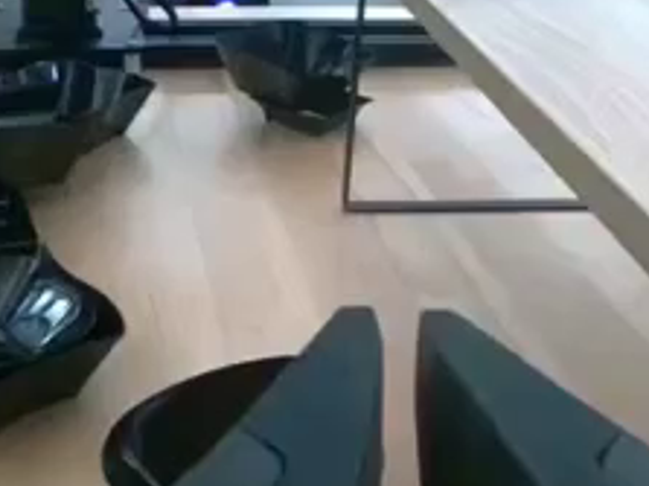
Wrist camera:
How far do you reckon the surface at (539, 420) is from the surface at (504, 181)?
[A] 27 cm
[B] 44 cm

B

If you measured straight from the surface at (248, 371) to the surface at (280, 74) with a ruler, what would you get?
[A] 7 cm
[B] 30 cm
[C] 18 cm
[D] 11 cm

B

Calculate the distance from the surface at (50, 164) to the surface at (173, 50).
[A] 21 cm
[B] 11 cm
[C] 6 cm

A

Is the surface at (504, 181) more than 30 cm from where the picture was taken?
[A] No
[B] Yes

B

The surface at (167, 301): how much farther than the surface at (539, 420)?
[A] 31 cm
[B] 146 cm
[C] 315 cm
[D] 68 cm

A

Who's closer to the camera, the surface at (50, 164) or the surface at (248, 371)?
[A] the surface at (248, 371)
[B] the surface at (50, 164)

A

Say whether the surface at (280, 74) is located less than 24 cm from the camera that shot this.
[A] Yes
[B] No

B

